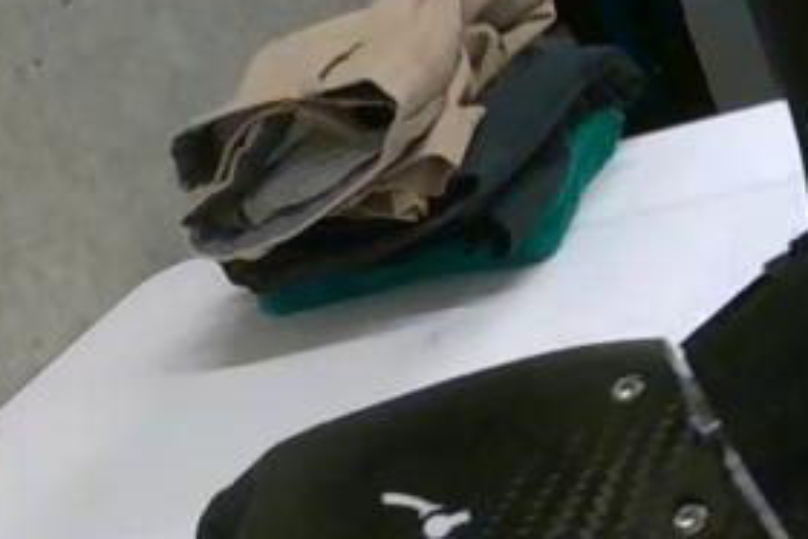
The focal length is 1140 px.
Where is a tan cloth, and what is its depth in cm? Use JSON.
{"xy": [353, 110], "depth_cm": 62.5}
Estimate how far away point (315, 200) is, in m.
0.626
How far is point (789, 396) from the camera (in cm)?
19.8
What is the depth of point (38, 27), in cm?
96.4
